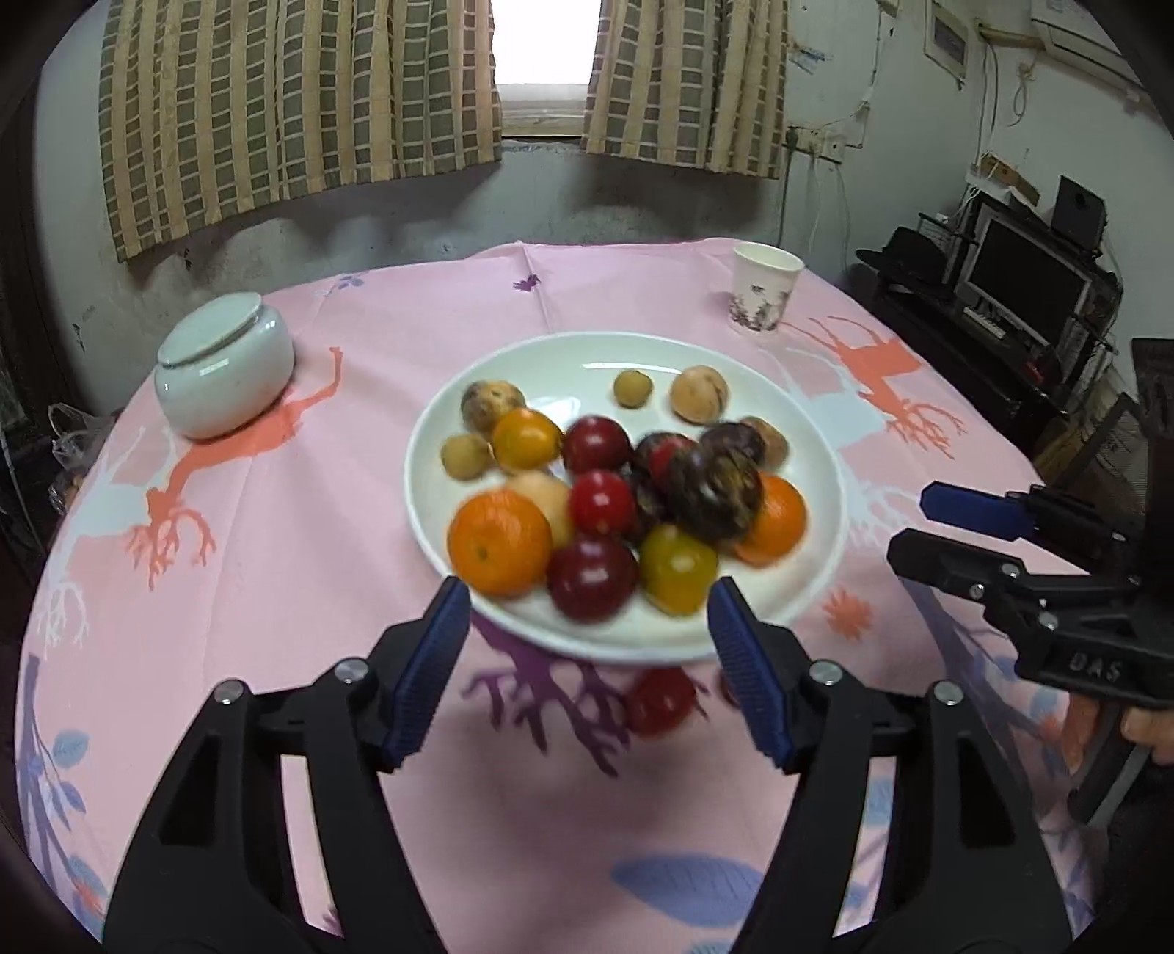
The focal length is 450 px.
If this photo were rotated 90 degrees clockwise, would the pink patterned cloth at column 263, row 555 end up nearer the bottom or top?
top
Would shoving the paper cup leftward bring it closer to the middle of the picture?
yes
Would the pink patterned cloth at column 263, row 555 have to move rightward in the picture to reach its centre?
yes
